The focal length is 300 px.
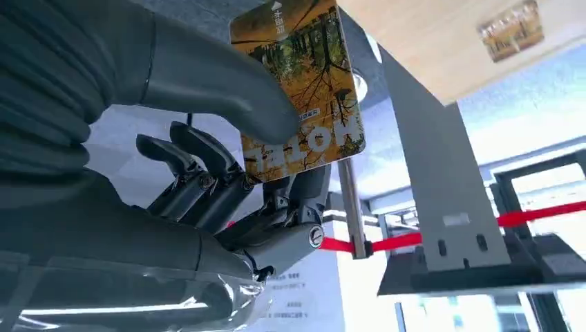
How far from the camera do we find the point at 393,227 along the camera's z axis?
3.607 metres

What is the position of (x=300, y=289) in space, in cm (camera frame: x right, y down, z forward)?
(7.1, 125.2, 308.9)

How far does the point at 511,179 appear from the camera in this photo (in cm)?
290.3

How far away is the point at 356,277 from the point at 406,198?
98.0 cm

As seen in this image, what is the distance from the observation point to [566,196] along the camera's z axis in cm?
269.1

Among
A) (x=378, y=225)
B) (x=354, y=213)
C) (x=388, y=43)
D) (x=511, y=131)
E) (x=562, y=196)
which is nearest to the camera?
(x=388, y=43)

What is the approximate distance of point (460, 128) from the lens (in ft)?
3.066

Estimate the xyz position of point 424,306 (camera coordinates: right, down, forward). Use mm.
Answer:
(1430, 1505, 3231)

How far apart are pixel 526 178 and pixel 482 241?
105.15 inches

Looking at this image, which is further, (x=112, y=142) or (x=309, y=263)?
(x=309, y=263)

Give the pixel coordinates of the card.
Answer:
(300, 87)

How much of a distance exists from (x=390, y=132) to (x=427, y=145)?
1.096m

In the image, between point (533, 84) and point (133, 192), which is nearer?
point (533, 84)

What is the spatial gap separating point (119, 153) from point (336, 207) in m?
2.015

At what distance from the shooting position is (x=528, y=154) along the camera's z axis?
2594 mm

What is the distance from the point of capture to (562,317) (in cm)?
237.1

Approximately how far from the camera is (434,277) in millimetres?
813

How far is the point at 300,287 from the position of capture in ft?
10.158
